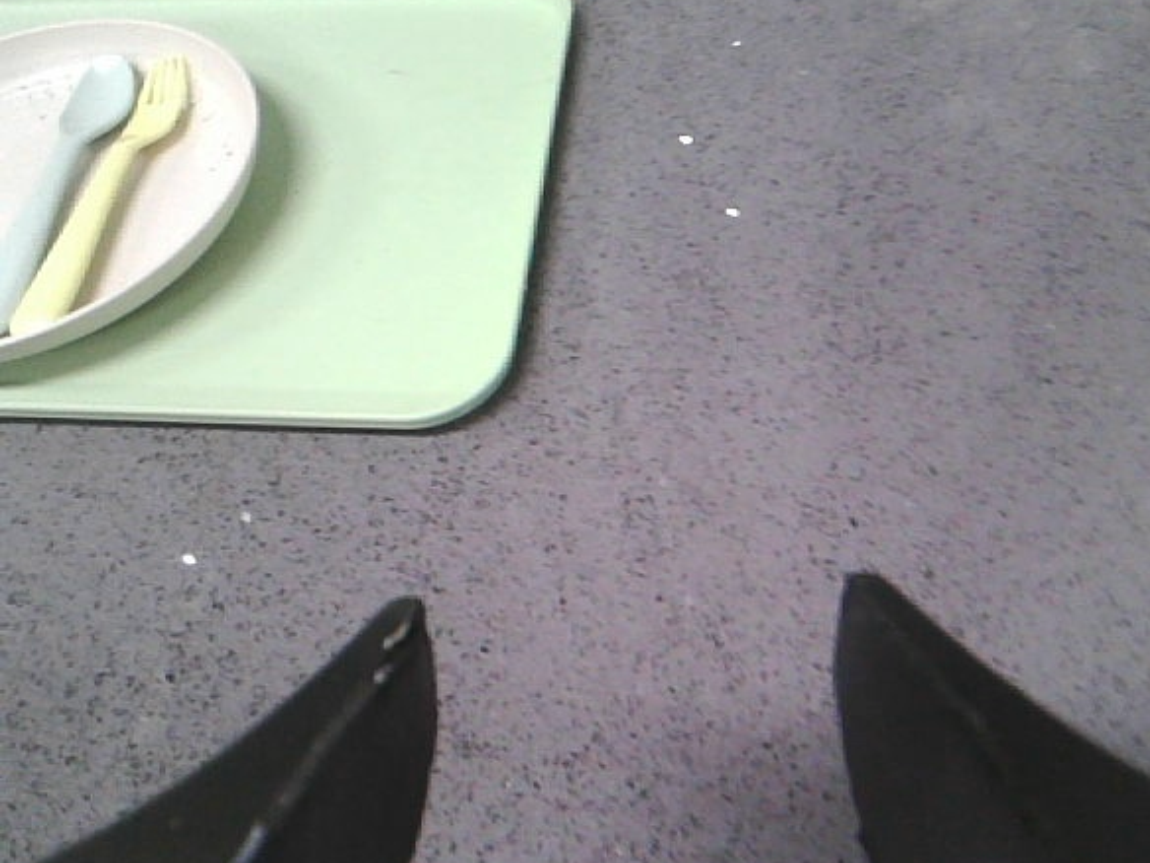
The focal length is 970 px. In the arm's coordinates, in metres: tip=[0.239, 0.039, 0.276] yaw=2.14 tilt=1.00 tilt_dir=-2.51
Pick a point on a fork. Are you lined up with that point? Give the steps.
Fork: at (50, 296)
Where the gripper would land, going straight down: below the image
Error right in the image ≈ -0.238 m
Error up in the image ≈ 0.209 m
Image right, in the arm's axes = (cos(yaw), sin(yaw)) = (cos(2.14), sin(2.14)) = (-0.539, 0.842)
Image up, in the arm's axes = (-sin(yaw), cos(yaw)) = (-0.842, -0.539)
Move = error right * image right + error up * image up = -0.238 * (-0.539, 0.842) + 0.209 * (-0.842, -0.539) = (-0.048, -0.313) m
New position = tip + move = (0.239, 0.039) + (-0.048, -0.313) = (0.191, -0.274) m
Distance to move = sqrt((-0.048)^2 + (-0.313)^2) = 0.317 m
Lined up (within 0.02 m)? 0.317 >= 0.02, so no
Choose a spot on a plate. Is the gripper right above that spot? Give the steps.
Plate: at (186, 190)
Where the gripper would land, going straight down: below the image
Error right in the image ≈ -0.206 m
Error up in the image ≈ 0.273 m
Image right, in the arm's axes = (cos(yaw), sin(yaw)) = (cos(2.14), sin(2.14)) = (-0.539, 0.842)
Image up, in the arm's axes = (-sin(yaw), cos(yaw)) = (-0.842, -0.539)
Move = error right * image right + error up * image up = -0.206 * (-0.539, 0.842) + 0.273 * (-0.842, -0.539) = (-0.119, -0.321) m
New position = tip + move = (0.239, 0.039) + (-0.119, -0.321) = (0.120, -0.282) m
Distance to move = sqrt((-0.119)^2 + (-0.321)^2) = 0.342 m
Lined up (within 0.02 m)? 0.342 >= 0.02, so no
